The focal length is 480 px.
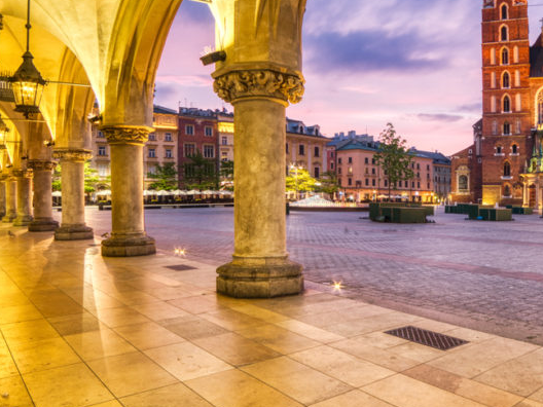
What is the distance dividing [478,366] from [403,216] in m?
19.8

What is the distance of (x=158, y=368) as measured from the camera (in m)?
4.39

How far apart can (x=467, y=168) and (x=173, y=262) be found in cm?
6416

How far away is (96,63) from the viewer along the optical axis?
1214 centimetres

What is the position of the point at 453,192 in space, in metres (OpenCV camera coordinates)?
(27.26, -1.65, 68.25)

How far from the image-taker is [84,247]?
14290 mm

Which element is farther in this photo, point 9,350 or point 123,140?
point 123,140

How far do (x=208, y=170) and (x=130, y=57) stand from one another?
53.1 meters

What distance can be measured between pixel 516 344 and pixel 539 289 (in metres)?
3.35

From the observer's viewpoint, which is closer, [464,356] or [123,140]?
[464,356]

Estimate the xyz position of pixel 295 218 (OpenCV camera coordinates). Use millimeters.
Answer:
(1628, 789, 29140)

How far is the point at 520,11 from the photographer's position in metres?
51.4

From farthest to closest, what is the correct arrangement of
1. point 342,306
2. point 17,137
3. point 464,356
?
point 17,137 > point 342,306 > point 464,356

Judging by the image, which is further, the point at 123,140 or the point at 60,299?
the point at 123,140

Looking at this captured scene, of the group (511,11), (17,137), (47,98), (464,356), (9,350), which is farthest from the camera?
(511,11)

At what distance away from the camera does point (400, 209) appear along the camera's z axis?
2330cm

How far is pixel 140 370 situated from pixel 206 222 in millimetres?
21719

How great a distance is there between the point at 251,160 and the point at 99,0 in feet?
24.0

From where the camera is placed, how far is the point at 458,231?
18.7 m

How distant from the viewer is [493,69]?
53064 mm

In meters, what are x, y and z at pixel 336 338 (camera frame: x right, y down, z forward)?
(0.70, 1.35, 4.99)

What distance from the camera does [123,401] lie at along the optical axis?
3.77 meters

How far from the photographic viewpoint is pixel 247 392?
381cm
